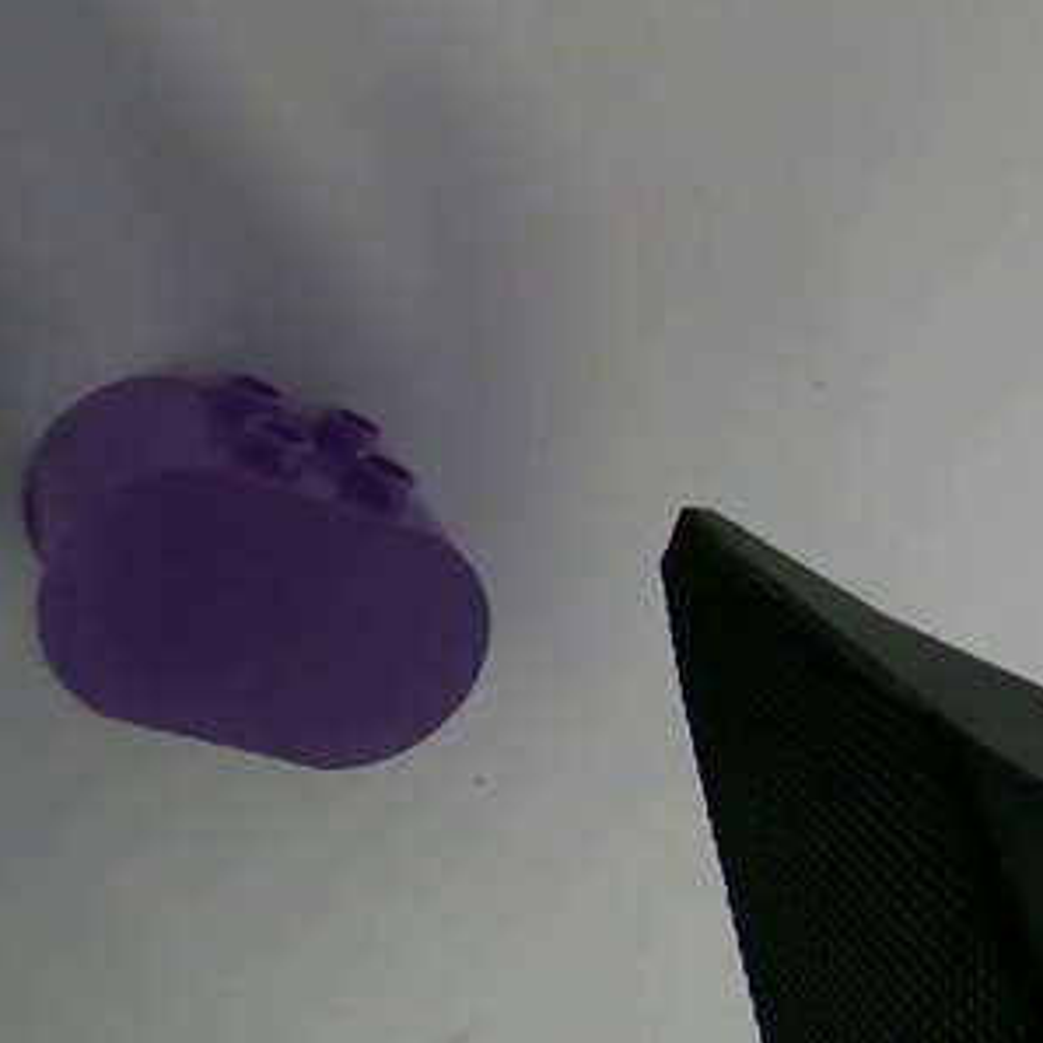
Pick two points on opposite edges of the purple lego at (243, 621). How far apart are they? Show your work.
Physical span ≈ 4.6 cm
Opposite edges: (215, 739), (293, 412)
Span in the image = √((293 - 215)² + (739 - 412)²) = 336 px
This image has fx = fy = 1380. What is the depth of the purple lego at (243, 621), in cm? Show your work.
Distance = focal length · physical span / span in the image = 1380 · 4.6 / 336 = 18.9 cm
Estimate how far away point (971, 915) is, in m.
0.079
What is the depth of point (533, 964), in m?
0.260
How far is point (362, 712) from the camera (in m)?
0.191
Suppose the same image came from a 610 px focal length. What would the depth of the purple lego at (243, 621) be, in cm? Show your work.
Distance = focal length · physical span / span in the image = 610 · 4.6 / 336 = 8.4 cm
